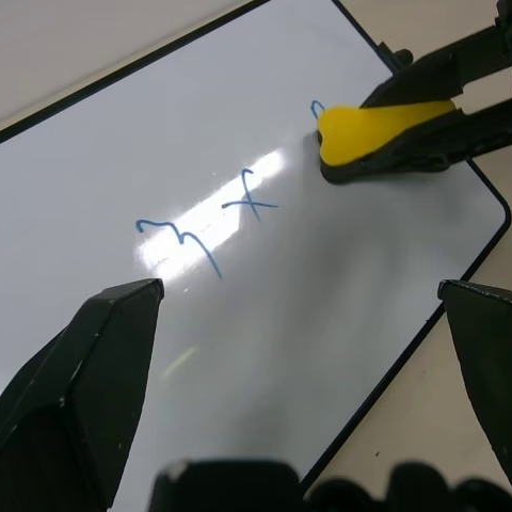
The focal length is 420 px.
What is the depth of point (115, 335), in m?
0.073
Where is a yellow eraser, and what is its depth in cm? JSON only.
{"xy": [352, 132], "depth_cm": 20.5}
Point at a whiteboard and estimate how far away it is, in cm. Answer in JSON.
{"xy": [301, 293], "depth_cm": 20.2}
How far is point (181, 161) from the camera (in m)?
0.200
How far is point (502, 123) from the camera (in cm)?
16.5
